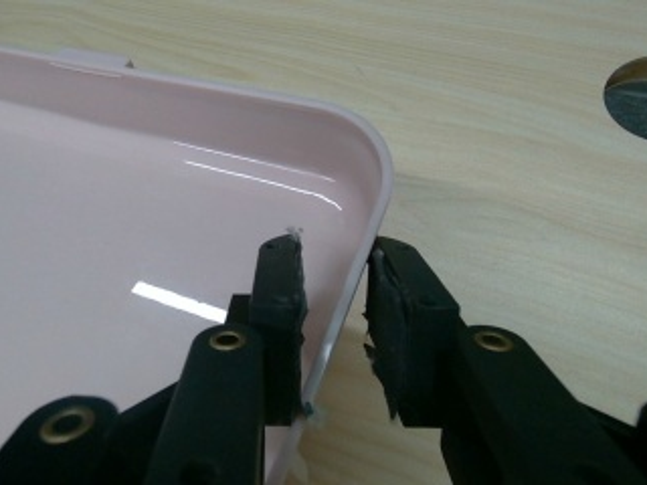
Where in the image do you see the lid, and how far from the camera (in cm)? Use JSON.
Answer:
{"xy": [67, 203], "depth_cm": 17.8}

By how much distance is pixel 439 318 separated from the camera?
0.07 m

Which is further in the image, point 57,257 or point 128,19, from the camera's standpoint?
point 128,19

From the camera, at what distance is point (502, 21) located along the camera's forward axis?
9.27 inches

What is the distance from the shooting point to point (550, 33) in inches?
8.98

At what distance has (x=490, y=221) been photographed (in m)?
0.20

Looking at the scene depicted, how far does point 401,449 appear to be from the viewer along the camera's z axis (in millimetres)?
171

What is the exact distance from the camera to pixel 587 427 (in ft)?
0.18

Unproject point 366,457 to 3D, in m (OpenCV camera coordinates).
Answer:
(0.017, 0.084, 0.171)

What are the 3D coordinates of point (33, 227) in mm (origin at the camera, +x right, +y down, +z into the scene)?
(-122, -6, 175)

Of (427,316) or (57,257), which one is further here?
(57,257)

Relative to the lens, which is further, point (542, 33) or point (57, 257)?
point (542, 33)

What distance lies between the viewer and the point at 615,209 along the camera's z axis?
0.19 meters

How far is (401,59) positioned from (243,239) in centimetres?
13.9

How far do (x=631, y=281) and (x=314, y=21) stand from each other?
20.6 centimetres

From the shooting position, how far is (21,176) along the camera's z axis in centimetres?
18.7

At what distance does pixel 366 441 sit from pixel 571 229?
4.81 inches

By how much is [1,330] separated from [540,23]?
0.932 ft
